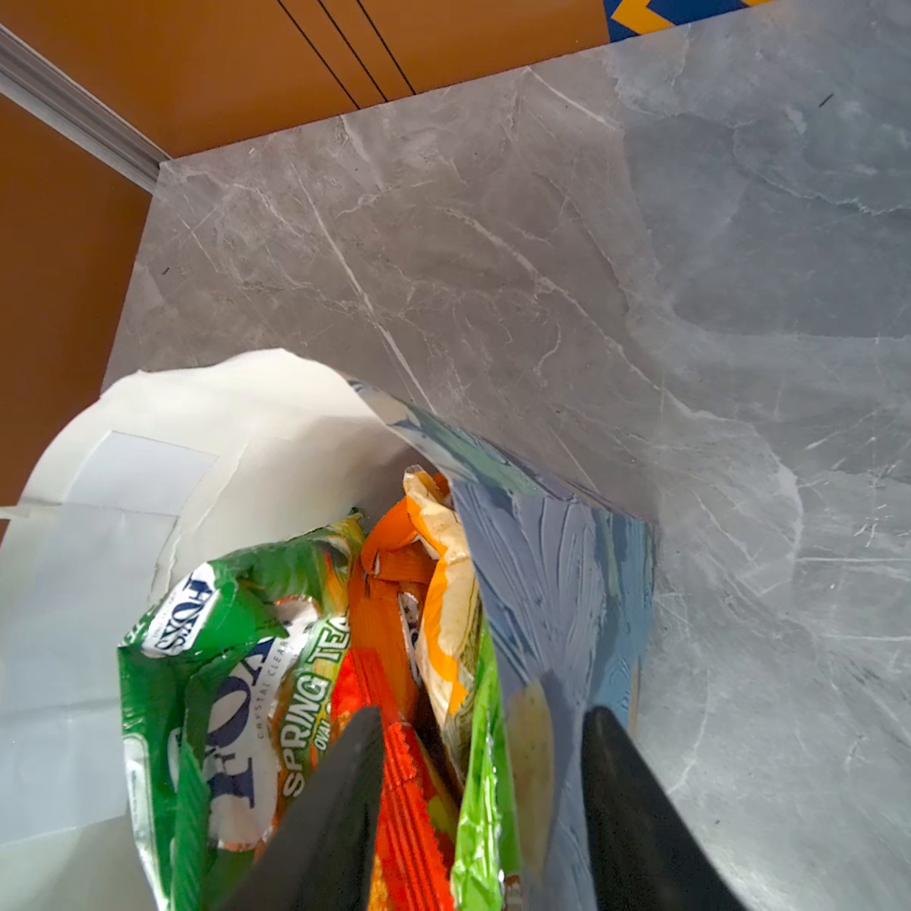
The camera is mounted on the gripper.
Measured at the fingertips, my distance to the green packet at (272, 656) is 105 mm.
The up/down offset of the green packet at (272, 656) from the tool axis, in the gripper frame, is 48 mm down.
